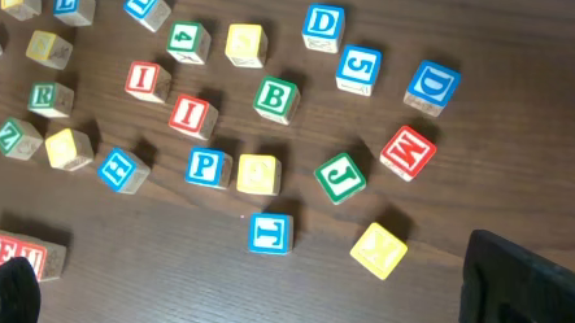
**Is the block at (409, 152) narrow enough to fit between the fingers when they open to 1.9 centimetres?**
No.

**Going from the block at (409, 152) to the yellow cube at (379, 251), what are the camera-frame left/right, up/down and forward/back distances?**
2.5 centimetres left, 7.1 centimetres down, 0.9 centimetres back.

